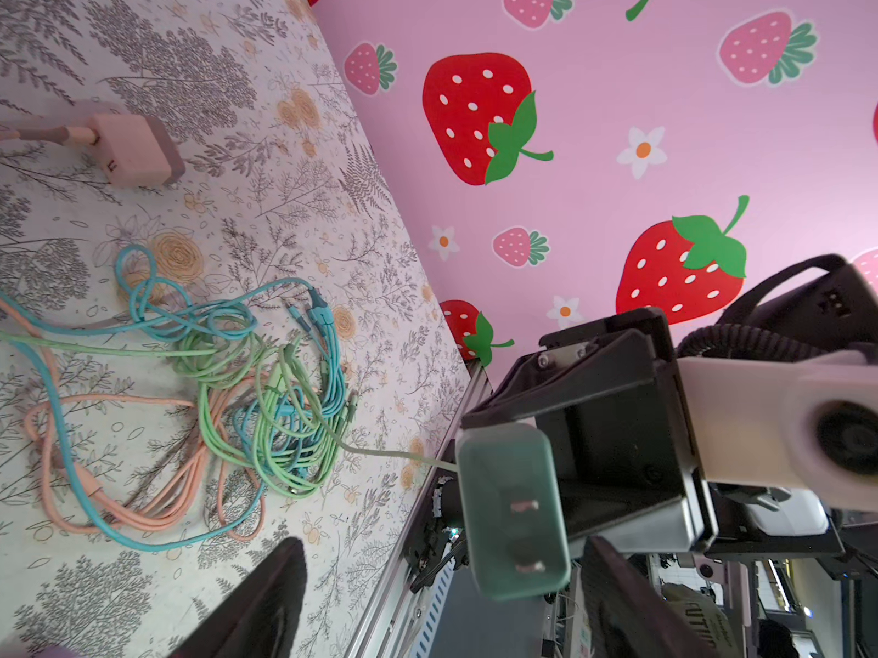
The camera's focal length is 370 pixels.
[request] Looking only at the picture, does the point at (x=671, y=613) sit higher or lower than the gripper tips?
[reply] Lower.
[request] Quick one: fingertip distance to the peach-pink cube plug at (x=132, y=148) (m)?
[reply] 0.332 m.
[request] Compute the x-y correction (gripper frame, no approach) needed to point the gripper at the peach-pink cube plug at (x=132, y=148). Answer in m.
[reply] Left by 0.225 m; up by 0.085 m.
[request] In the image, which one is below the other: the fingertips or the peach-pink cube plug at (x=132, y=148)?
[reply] The fingertips.
